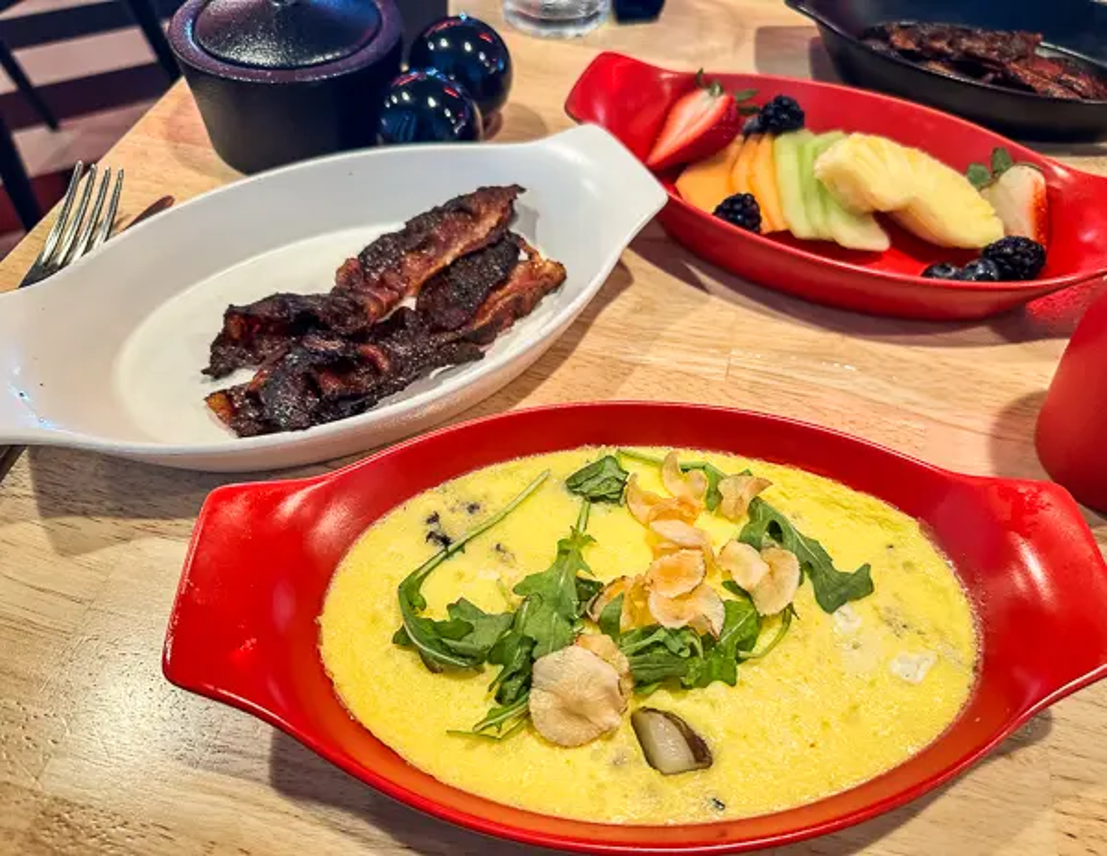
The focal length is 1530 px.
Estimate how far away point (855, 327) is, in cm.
59.3
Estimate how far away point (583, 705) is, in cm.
43.9
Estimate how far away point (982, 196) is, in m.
0.626
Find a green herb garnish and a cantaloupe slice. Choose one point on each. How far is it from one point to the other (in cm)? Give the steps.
Green herb garnish: at (541, 624), depth ≈ 45.3 cm
Cantaloupe slice: at (766, 187), depth ≈ 62.4 cm
Offset in the image plane ≈ 18.0 cm
Depth offset = 62.4 - 45.3 = 17.1 cm
Straight-line distance = √(offset in the image plane² + depth offset²) = √(18.0² + 17.1²) = 24.8 cm
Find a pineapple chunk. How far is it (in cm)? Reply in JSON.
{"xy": [908, 190], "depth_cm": 60.6}
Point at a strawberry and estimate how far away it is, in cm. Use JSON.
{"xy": [696, 126], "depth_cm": 63.7}
